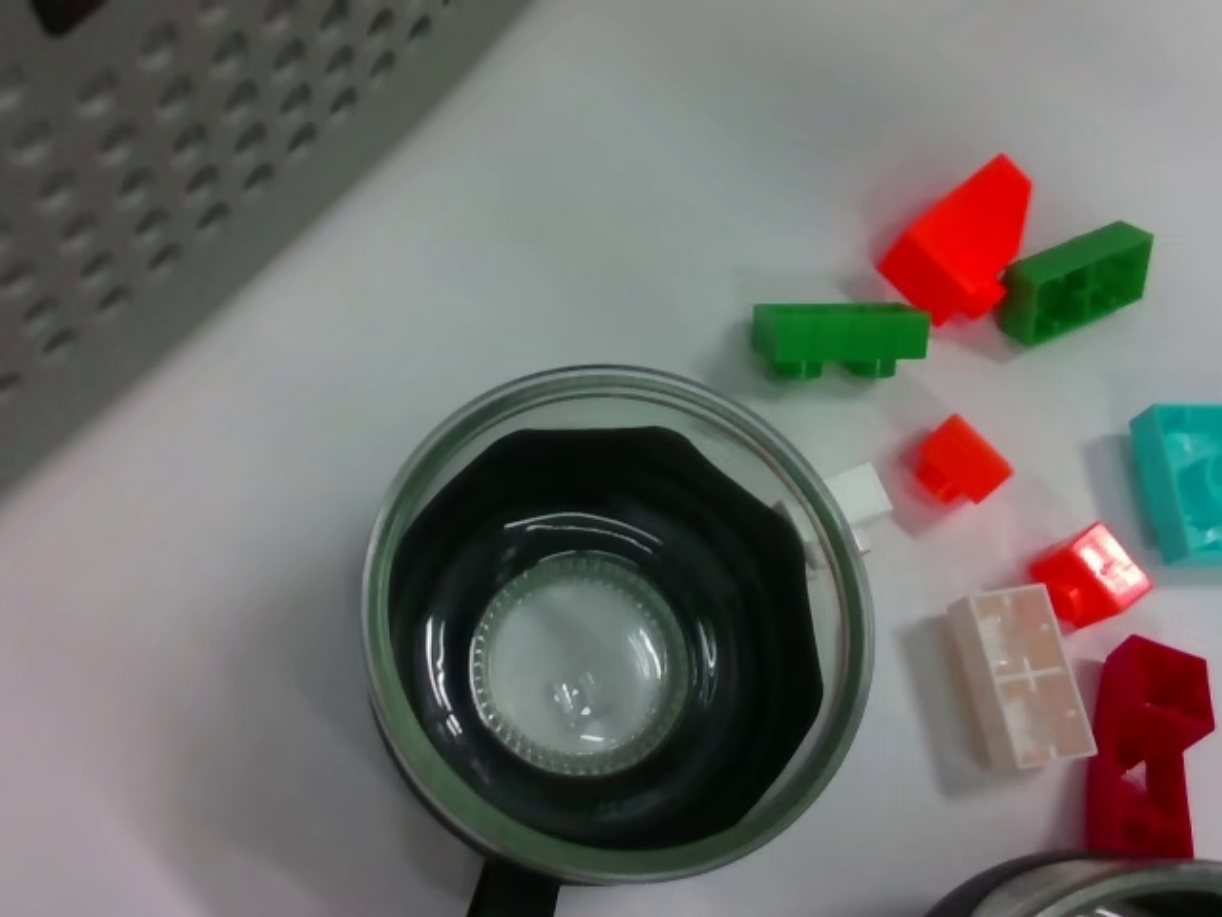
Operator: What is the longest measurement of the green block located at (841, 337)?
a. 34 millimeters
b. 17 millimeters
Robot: a
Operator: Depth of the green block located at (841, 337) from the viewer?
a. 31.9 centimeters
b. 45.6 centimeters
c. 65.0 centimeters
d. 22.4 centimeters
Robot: d
